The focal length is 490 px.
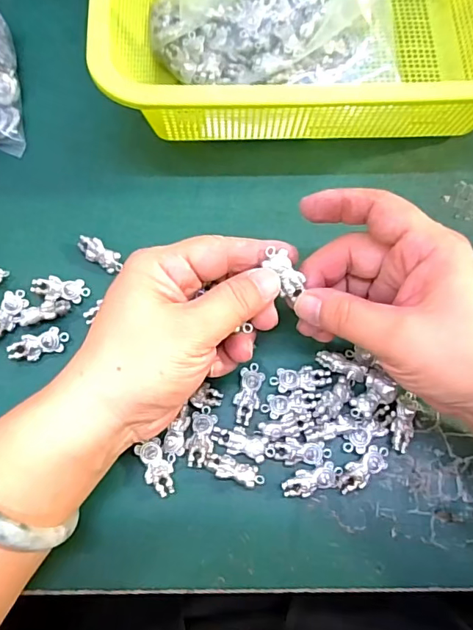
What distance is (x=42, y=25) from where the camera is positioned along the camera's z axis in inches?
14.54

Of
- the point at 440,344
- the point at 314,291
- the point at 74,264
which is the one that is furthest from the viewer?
the point at 74,264

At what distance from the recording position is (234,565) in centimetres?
25.2

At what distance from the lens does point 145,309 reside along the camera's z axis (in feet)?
0.68

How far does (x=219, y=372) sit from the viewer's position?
242 millimetres

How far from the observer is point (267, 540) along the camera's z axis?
0.26 meters

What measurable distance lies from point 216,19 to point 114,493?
30.9cm

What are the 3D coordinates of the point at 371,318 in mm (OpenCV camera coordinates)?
(60, 1, 216)

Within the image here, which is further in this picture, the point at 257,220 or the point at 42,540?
the point at 257,220

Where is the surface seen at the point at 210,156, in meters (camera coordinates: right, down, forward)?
(-0.018, -0.108, 0.329)

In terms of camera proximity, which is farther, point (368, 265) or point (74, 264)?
point (74, 264)

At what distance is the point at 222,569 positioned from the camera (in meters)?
0.25

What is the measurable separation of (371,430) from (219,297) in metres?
0.12

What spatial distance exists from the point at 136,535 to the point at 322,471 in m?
0.10

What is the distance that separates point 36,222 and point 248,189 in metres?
0.14

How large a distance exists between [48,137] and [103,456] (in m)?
0.23

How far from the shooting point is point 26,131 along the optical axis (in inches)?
13.09

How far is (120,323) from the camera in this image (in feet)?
0.68

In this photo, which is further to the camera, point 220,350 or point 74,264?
point 74,264

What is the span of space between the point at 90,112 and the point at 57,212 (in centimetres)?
8.1

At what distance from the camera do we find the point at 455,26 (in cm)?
35.2

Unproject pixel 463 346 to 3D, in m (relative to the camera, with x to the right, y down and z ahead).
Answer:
(0.093, 0.013, 0.200)

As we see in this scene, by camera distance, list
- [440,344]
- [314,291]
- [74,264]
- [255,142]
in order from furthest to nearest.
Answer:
[255,142] → [74,264] → [314,291] → [440,344]
